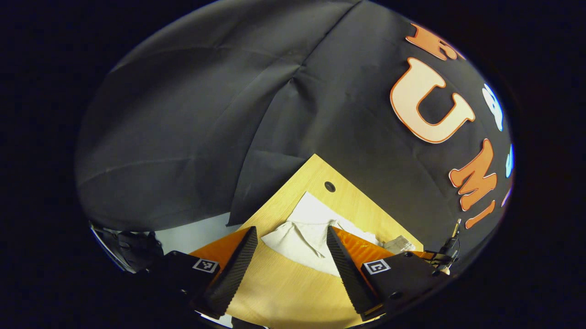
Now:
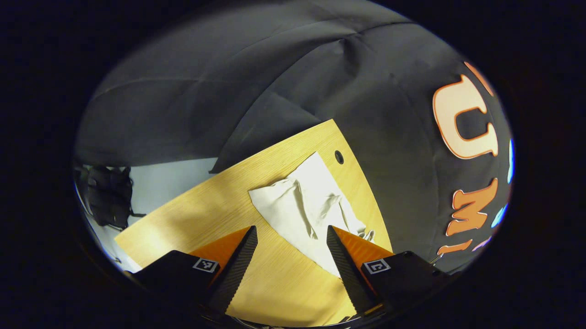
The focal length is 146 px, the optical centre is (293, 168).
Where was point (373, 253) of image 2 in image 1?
on the gripper
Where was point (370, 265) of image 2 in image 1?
on the gripper
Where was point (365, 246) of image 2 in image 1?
on the gripper
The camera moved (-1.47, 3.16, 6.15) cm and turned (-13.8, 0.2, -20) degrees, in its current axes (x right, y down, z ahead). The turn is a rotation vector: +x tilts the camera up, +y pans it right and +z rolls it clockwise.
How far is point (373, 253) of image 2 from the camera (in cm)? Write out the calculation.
Match in image 1: it moves with the camera, so can't triangulate
Depth ≈ 7.9 cm
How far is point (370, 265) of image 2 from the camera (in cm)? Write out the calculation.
Match in image 1: it moves with the camera, so can't triangulate
Depth ≈ 6.1 cm
